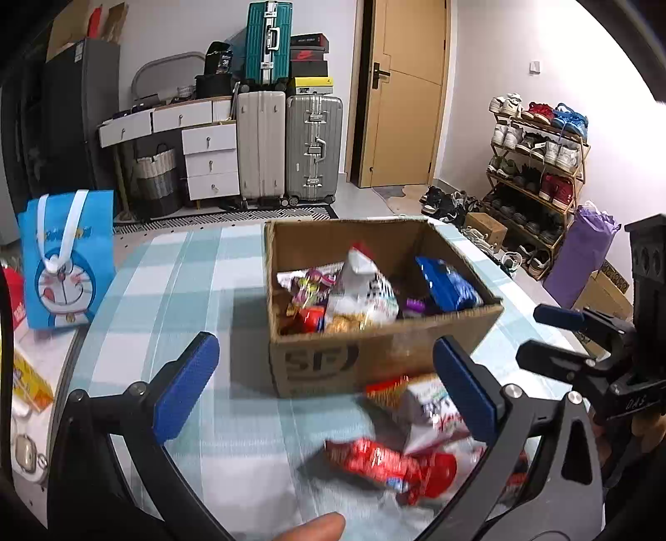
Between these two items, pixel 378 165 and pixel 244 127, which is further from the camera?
pixel 378 165

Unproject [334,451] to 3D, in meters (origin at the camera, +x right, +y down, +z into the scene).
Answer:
(0.007, 0.147, 0.156)

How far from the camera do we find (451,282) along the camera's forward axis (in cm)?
19.6

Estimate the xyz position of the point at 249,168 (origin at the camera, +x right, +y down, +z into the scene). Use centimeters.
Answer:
(-47.6, -57.9, 149.9)

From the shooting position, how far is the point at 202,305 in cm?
30.7

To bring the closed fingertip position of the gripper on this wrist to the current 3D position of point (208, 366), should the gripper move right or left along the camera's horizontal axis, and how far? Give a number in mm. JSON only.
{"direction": "left", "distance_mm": 49}

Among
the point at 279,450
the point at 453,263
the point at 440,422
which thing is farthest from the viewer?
the point at 453,263

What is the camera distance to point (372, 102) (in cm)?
168.5

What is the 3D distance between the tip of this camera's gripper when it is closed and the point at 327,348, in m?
0.041

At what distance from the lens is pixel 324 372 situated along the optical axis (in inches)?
7.29

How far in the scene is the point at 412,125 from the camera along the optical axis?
1943 millimetres

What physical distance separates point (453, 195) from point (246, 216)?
5.083ft

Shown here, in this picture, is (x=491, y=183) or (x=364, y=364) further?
(x=491, y=183)

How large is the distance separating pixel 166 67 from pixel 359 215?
6.070 ft

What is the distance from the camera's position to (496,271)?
0.409m

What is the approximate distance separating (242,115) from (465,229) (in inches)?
58.20

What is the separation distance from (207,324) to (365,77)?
206.4 cm

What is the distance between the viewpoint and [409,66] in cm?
159.1

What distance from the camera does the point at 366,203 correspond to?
71.82 inches

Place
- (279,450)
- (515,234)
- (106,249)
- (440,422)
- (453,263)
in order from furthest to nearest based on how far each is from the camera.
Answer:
1. (515,234)
2. (106,249)
3. (453,263)
4. (279,450)
5. (440,422)

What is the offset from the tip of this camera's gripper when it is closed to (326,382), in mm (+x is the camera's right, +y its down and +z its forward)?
(1, 67, 66)

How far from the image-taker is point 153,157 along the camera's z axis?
4.106 ft

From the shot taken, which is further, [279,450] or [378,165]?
[378,165]

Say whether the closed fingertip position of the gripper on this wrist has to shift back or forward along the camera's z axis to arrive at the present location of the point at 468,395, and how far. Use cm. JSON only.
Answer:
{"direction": "back", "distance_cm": 6.0}

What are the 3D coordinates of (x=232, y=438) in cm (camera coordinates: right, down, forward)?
(-8.1, 15.6, 17.3)

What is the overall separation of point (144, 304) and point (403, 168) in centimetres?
229.2

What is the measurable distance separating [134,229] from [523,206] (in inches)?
101.45
